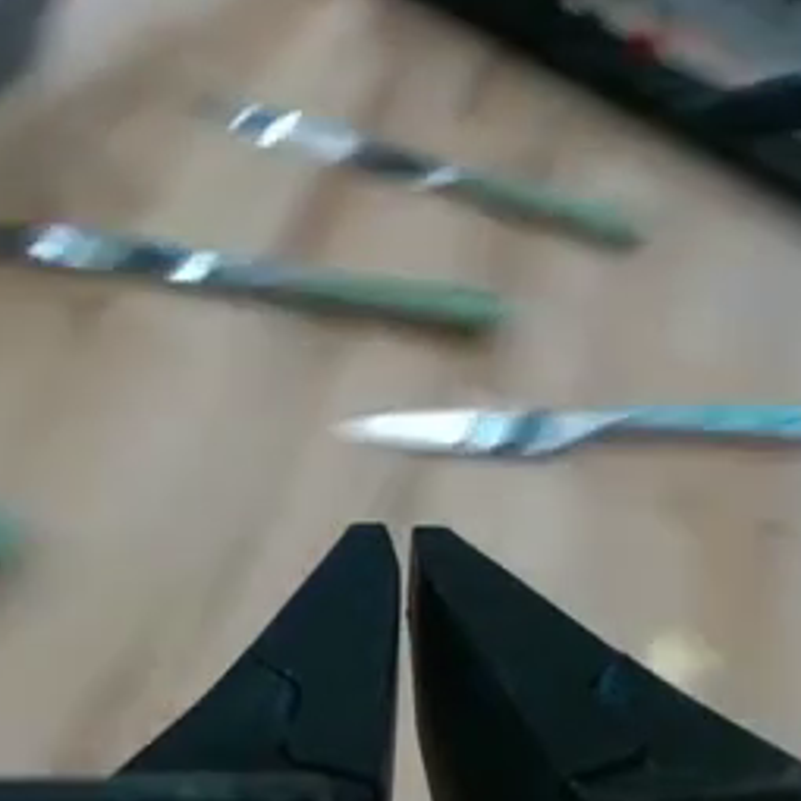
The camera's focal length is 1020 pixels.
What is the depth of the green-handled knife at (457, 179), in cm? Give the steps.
Real size ≈ 21.3 cm
Edge pixels: (207, 108), (637, 230)
Apparent size = √((637 − 207)² + (230 − 108)²) = 447 px
Distance = focal length × real size ÷ apparent size = 1020 × 21.3 ÷ 447 = 48.6 cm
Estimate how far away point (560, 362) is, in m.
0.41
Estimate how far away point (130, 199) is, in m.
0.38
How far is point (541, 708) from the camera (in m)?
0.07
